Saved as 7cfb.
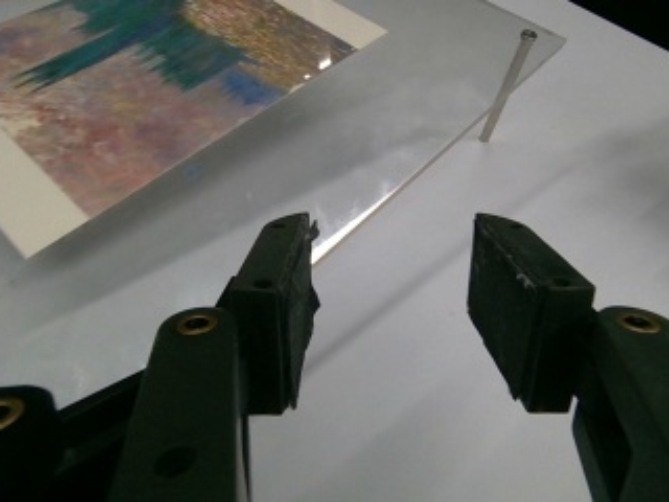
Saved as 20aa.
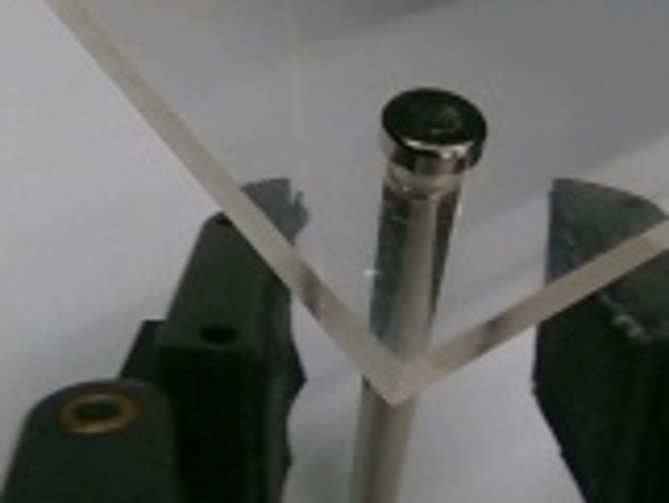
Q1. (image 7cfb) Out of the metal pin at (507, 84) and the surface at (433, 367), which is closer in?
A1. It's the surface at (433, 367).

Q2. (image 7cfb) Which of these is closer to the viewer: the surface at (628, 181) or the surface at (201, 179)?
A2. The surface at (201, 179) is closer.

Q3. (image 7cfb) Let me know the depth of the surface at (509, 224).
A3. 98 mm or so.

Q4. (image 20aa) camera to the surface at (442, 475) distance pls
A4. That's 125 mm.

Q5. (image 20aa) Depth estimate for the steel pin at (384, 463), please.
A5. Approximately 101 mm.

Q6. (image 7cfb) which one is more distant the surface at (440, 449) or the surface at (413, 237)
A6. the surface at (413, 237)

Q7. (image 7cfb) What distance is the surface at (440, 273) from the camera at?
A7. The surface at (440, 273) sits about 201 mm away.

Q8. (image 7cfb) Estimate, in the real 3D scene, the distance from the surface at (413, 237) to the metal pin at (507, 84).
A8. Just about 83 mm.

